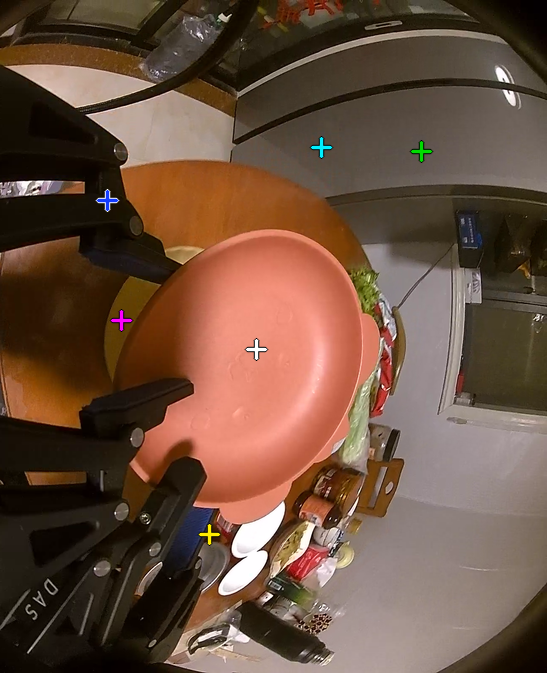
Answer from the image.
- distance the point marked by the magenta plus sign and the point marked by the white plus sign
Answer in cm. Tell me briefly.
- Best guess: 11.5 centimetres.
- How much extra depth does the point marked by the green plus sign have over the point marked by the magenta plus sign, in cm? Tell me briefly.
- Around 33.8 centimetres deeper.
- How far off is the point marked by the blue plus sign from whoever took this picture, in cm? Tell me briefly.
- Somewhere near 6.0 centimetres.
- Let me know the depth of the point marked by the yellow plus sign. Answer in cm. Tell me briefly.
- 29.0 centimetres or so.
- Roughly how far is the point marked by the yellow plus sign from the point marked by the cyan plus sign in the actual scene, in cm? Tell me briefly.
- roughly 116.6 centimetres
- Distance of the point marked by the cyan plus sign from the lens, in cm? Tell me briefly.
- About 77.3 centimetres from the camera.
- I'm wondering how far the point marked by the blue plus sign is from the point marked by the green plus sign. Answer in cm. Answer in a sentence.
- It comes to 91.2 centimetres.
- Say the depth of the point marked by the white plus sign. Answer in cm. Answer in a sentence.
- It's roughly 14.6 centimetres from the lens.
